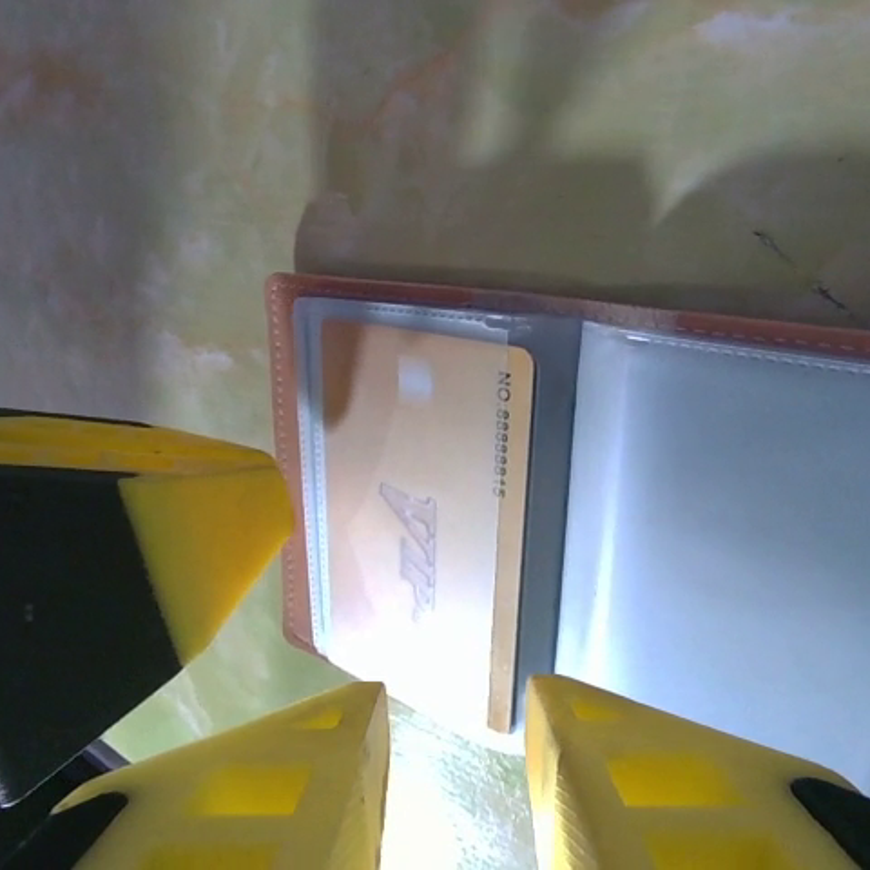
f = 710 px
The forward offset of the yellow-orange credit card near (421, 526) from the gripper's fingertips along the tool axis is 6.0 cm.
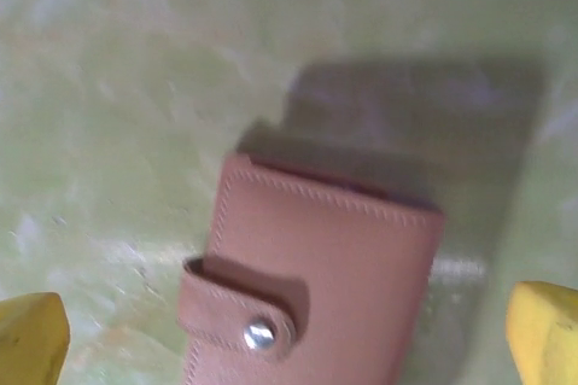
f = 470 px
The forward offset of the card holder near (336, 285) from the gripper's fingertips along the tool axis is 4.6 cm.
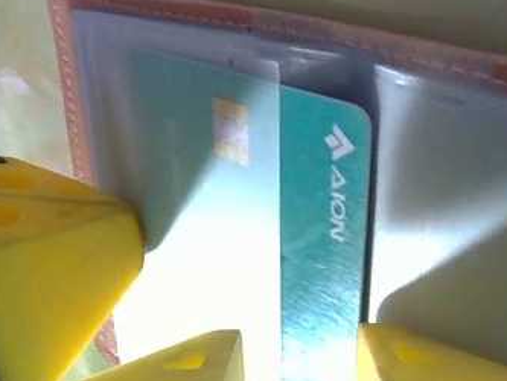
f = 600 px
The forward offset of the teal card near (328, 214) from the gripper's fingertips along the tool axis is 1.2 cm.
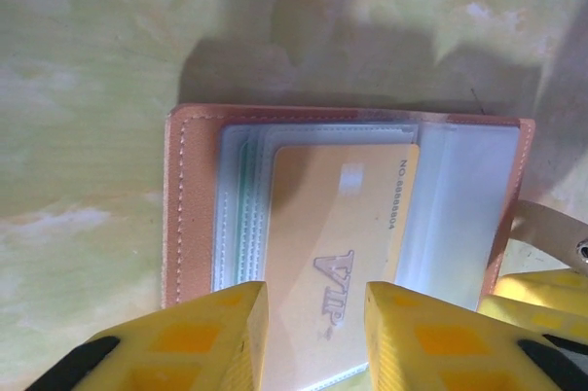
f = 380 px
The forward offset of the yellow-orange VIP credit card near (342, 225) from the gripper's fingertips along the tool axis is 2.4 cm.
